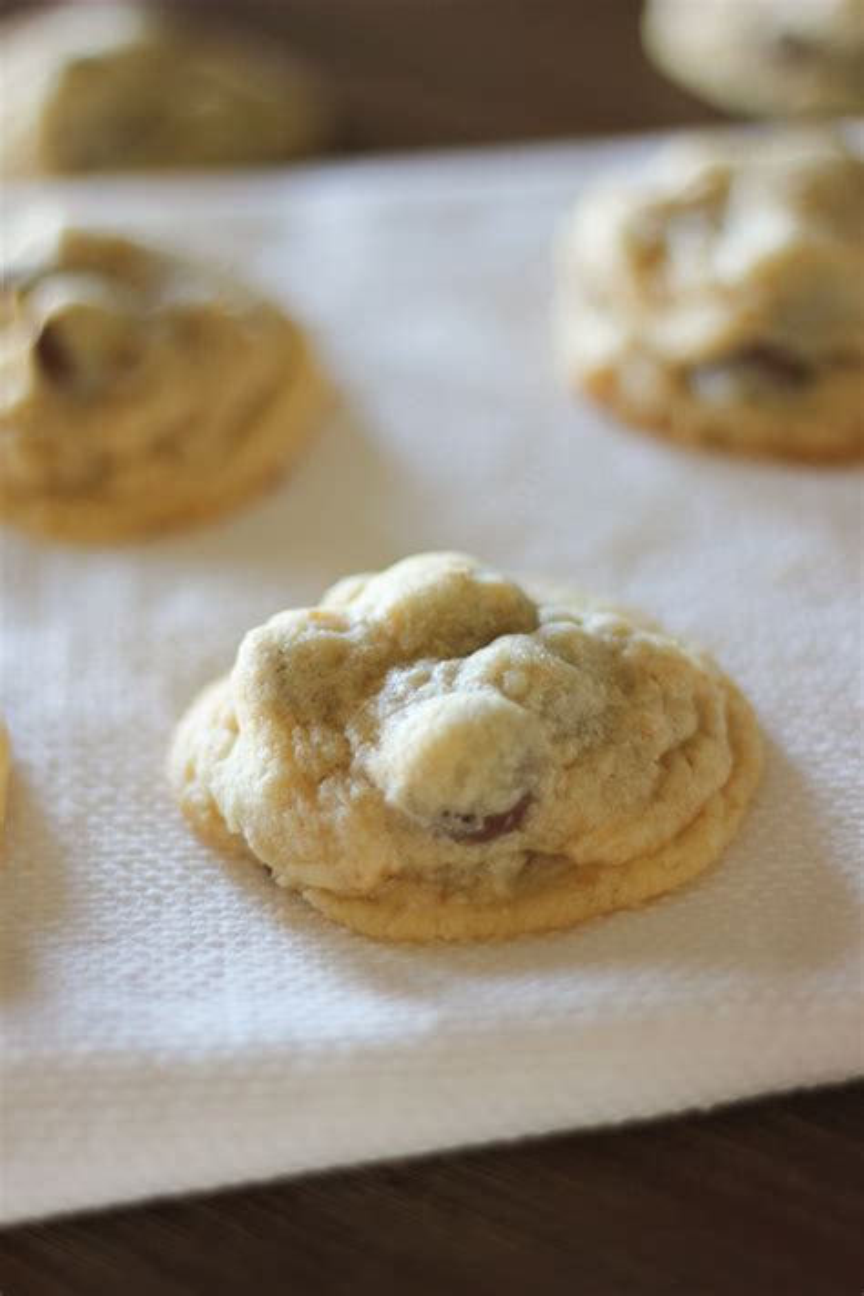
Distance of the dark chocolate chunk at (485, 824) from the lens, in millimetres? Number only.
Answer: 228
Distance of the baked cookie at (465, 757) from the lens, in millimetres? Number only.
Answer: 224
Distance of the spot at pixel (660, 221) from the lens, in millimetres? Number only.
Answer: 306
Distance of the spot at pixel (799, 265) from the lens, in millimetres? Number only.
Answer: 288
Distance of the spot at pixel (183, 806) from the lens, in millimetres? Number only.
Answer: 246
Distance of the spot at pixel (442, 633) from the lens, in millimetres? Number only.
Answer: 238
